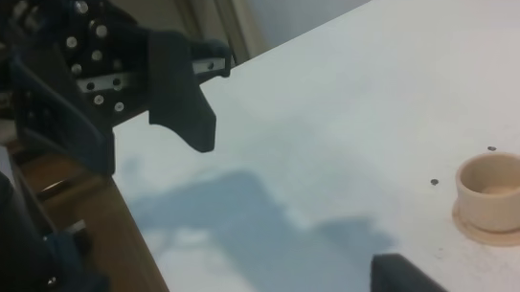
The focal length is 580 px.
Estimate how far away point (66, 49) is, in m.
0.284
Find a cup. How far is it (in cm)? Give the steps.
Location: (490, 187)
Edges: (486, 154), (486, 241)
Size in pixels = 241 - 154 = 87 px
Actual size ~ 6.7 cm
Distance = focal length * actual size / size in pixels = 580 * 6.7 / 87 = 44.7 cm
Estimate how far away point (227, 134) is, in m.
0.700
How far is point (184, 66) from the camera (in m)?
0.284
